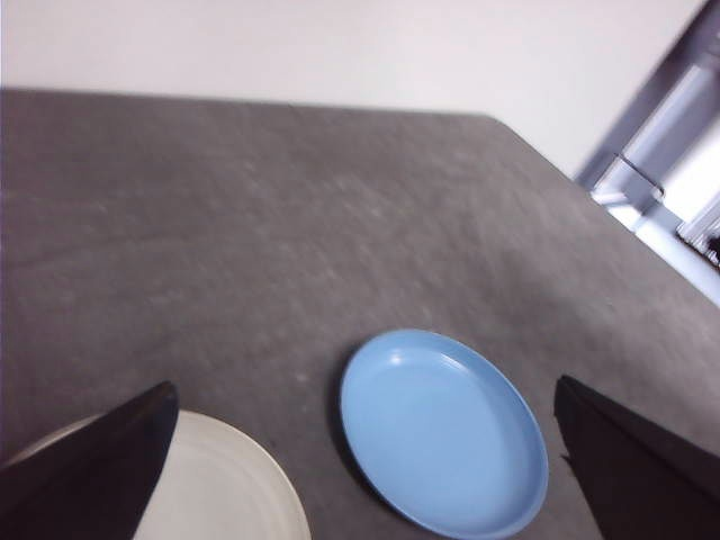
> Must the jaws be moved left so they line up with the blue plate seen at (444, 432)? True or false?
false
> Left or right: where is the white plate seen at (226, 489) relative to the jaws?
left
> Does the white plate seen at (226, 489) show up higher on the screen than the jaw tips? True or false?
false
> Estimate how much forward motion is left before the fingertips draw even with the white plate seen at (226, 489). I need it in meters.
0.183 meters
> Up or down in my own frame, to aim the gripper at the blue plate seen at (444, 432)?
down
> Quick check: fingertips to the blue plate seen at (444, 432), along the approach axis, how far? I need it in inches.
11.1 inches
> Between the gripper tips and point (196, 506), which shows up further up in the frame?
the gripper tips
